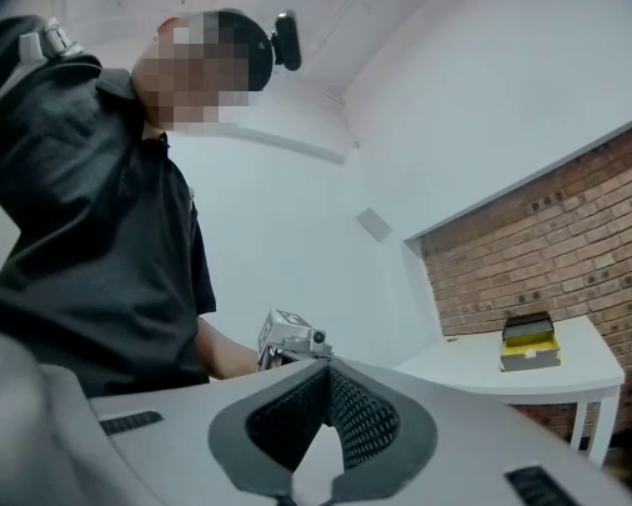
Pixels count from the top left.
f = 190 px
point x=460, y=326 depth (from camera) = 881 millimetres
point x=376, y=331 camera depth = 979 millimetres
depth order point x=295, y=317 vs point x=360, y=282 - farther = point x=360, y=282
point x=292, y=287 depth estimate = 848 millimetres
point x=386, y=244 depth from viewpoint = 1190 millimetres
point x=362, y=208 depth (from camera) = 1270 millimetres
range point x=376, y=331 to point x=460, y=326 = 523 millimetres
